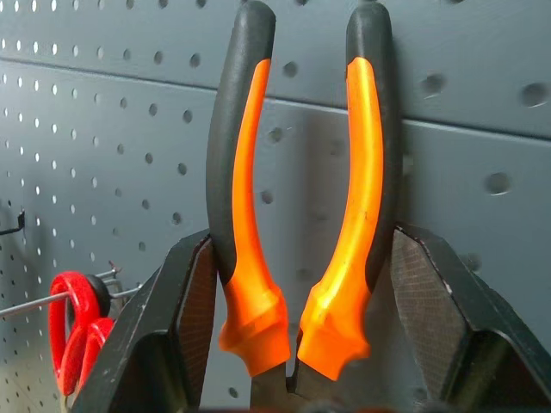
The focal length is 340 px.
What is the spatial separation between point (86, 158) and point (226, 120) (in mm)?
153

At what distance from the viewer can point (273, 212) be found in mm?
131

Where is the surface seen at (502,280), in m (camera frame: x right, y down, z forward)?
(0.064, 0.020, 0.094)

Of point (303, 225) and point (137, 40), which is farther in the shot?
point (137, 40)

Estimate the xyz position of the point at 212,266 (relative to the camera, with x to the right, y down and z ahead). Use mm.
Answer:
(-15, 15, 86)

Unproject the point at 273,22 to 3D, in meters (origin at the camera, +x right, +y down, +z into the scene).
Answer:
(0.000, -0.047, 0.086)

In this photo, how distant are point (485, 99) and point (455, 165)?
1.9 cm

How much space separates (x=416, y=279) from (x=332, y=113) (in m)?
0.06

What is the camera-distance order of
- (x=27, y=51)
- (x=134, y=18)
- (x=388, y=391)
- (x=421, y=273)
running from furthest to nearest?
(x=27, y=51) > (x=134, y=18) > (x=388, y=391) > (x=421, y=273)

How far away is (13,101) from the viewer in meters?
0.24

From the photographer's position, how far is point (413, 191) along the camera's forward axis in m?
0.10

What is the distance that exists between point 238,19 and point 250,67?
0.01 metres

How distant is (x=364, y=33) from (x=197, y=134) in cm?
8.3

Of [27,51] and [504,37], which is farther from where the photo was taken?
[27,51]

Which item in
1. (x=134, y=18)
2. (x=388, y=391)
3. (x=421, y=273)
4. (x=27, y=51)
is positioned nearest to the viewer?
(x=421, y=273)

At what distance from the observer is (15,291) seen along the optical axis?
29.0 cm

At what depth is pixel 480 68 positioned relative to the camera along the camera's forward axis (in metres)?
0.09

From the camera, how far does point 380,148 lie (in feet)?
0.28

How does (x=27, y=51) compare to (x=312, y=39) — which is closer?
(x=312, y=39)

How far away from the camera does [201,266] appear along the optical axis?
0.08m

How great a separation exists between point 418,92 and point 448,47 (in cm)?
1.4

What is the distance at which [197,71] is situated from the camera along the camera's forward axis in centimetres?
14.4

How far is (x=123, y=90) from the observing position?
0.17 metres
